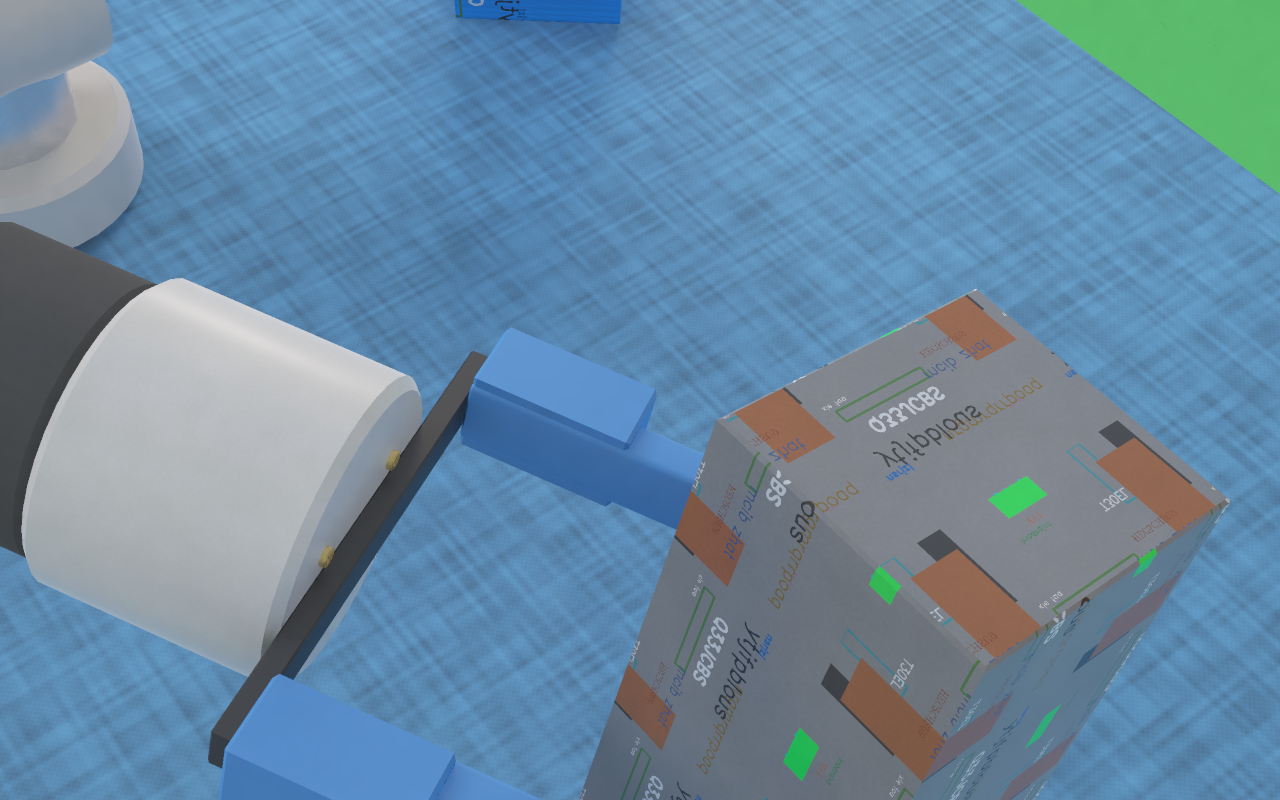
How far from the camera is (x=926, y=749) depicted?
34.5cm

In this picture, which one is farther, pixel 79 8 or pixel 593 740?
pixel 79 8

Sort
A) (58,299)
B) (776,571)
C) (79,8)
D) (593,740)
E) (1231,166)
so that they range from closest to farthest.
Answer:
(776,571) → (58,299) → (593,740) → (79,8) → (1231,166)

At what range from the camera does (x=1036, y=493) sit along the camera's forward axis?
36.1 cm

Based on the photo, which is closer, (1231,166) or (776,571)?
(776,571)

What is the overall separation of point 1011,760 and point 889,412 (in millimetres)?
81

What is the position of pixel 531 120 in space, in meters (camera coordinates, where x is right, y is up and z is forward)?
(-0.046, 0.119, 0.819)

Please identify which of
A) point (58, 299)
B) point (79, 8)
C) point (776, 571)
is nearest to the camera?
point (776, 571)

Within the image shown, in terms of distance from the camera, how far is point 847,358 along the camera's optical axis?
0.376 m

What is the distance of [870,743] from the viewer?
1.170ft

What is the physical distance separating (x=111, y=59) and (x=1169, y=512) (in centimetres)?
60.6

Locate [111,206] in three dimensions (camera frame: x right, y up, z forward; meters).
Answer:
(-0.211, 0.077, 0.768)

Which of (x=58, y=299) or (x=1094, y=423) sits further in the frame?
(x=58, y=299)

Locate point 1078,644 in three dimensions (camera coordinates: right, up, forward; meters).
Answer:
(0.083, -0.046, 0.363)

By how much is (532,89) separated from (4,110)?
222mm

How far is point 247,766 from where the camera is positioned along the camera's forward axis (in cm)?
38.1

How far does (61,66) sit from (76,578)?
360 millimetres

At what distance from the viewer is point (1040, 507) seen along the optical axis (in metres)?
0.358

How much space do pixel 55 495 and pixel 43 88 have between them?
0.367 metres

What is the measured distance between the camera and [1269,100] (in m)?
1.879

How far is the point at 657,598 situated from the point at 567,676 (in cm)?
26.0

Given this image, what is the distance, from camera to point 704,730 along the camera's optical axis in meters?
0.395

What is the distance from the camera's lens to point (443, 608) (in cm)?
66.1
